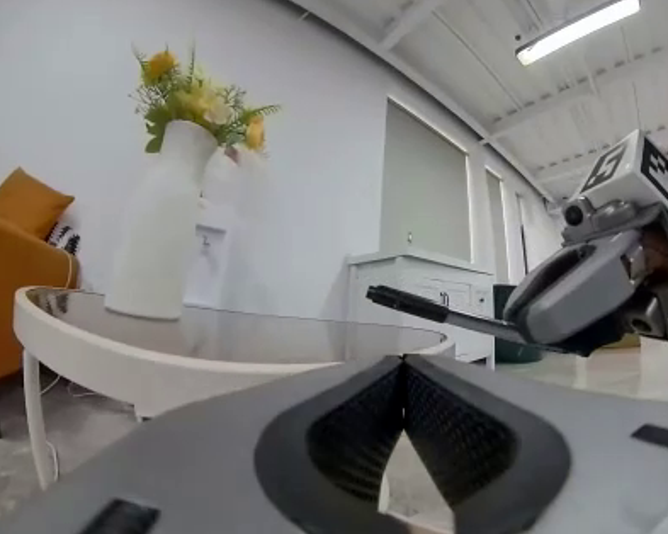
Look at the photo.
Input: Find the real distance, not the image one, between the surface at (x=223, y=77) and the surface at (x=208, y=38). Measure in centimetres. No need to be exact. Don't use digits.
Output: thirty-five centimetres
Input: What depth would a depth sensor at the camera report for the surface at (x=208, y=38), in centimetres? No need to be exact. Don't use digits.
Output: one hundred twenty-nine centimetres
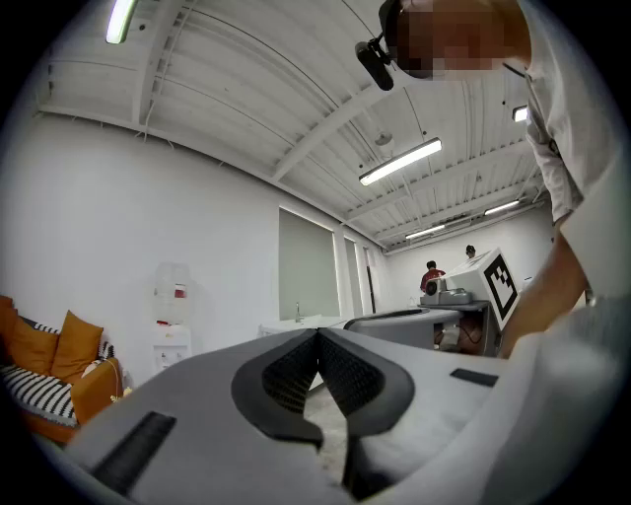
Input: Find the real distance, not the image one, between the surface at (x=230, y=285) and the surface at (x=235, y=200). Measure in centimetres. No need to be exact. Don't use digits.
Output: one hundred four centimetres
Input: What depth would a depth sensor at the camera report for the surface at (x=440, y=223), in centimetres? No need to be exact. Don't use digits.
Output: three hundred ninety centimetres
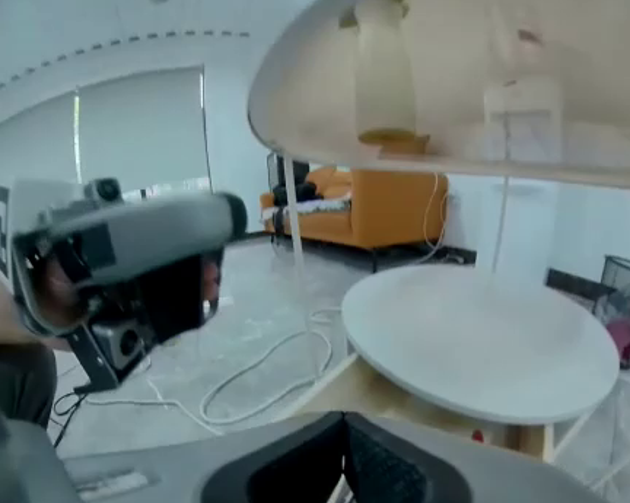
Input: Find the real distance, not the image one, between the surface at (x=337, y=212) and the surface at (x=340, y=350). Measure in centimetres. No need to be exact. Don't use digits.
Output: seventy-six centimetres
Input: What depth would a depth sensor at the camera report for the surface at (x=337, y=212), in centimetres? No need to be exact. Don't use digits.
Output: one hundred thirteen centimetres
